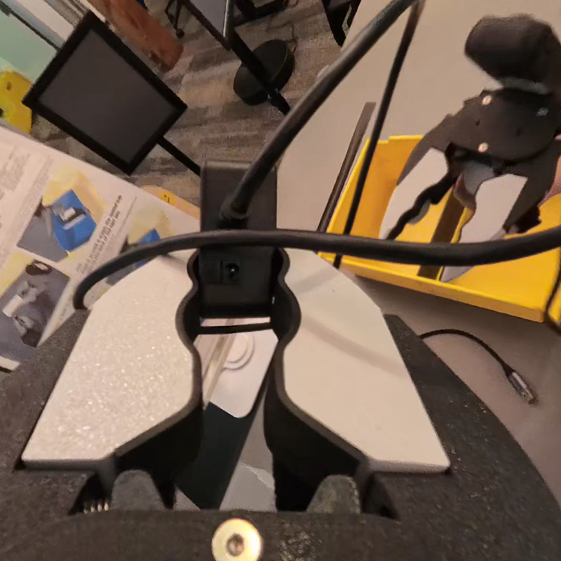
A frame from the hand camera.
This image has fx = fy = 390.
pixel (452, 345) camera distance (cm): 56.9
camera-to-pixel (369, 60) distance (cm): 85.0
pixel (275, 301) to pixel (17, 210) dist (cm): 51.0
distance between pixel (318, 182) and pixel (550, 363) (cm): 48.5
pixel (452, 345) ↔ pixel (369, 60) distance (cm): 62.8
